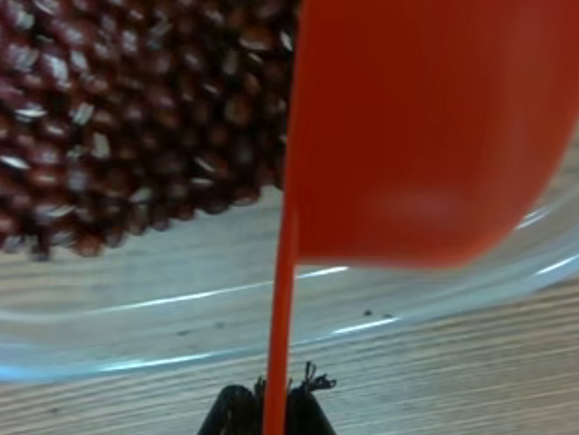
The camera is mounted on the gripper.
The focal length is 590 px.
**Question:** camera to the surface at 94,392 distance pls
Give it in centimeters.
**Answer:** 22.2 cm.

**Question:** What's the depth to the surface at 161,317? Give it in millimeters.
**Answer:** 205 mm.

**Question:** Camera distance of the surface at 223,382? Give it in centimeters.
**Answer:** 22.2 cm.

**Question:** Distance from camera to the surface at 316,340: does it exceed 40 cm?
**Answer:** No.

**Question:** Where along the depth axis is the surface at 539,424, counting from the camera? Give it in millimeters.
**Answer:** 242 mm.

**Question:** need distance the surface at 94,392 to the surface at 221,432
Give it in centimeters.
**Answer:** 16.3 cm.

